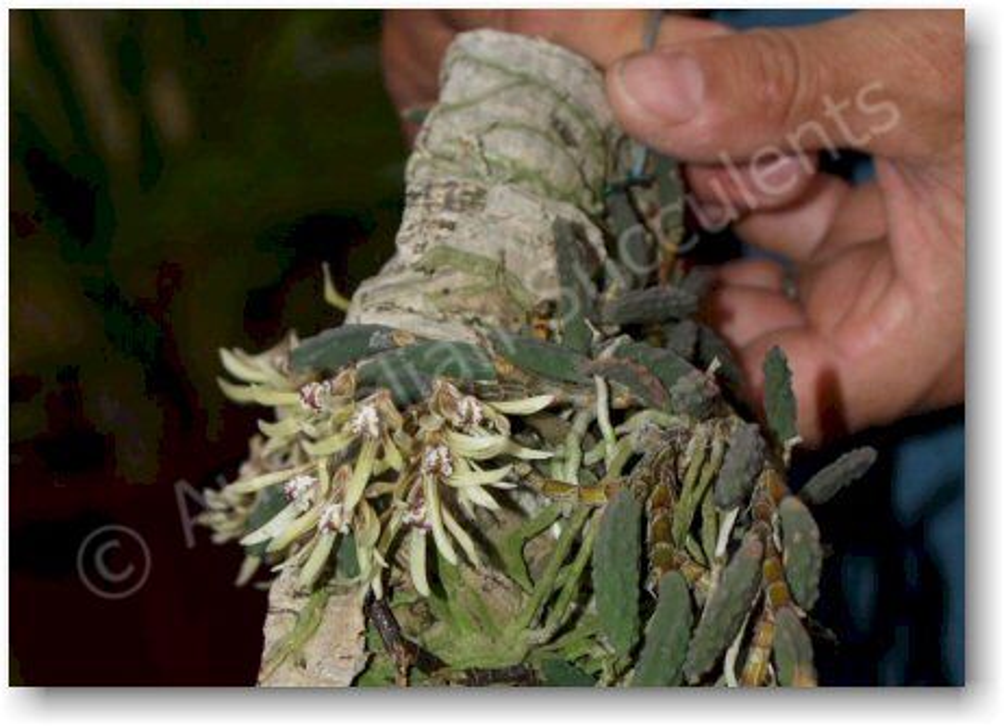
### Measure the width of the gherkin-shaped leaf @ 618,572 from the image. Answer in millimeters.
It measures about 8 millimeters.

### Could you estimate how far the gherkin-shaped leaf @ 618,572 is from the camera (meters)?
Its depth is about 0.359 meters.

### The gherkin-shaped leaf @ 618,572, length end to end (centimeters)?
Probably 3.1 centimeters.

